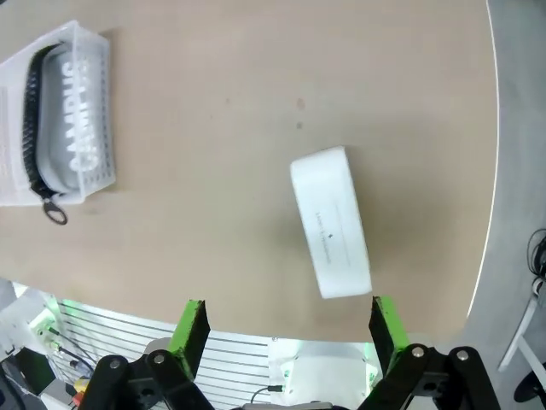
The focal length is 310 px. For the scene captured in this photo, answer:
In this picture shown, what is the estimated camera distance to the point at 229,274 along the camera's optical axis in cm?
37.1

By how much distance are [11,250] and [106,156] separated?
1.257 ft

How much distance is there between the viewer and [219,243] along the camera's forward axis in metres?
0.36

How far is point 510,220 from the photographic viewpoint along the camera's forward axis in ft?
3.48

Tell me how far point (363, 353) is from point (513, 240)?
3.543ft

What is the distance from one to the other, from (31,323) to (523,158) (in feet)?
5.97

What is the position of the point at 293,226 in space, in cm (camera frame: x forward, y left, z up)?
(34.0, -2.3, -1.7)

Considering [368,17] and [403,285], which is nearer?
[368,17]

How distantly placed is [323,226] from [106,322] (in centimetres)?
64.2

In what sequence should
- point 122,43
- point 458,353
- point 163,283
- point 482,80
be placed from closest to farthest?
1. point 458,353
2. point 482,80
3. point 122,43
4. point 163,283

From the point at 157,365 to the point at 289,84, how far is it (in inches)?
11.21

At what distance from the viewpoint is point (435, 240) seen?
31.3 cm

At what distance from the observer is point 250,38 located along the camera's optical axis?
0.965 feet

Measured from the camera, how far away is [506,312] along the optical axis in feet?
3.80

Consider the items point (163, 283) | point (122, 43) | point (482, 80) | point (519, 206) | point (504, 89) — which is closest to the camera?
point (482, 80)

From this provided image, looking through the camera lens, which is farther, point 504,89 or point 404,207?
point 504,89

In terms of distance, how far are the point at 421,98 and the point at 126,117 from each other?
34.2cm

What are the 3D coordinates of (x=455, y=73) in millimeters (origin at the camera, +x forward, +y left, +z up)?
(263, -192, 145)

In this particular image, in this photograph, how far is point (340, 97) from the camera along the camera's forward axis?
0.29 meters

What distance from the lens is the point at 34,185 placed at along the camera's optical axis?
0.914 feet

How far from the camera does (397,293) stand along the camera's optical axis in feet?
1.11

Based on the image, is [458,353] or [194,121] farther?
[194,121]

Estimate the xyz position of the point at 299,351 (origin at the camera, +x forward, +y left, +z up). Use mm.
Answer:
(523, -47, -256)
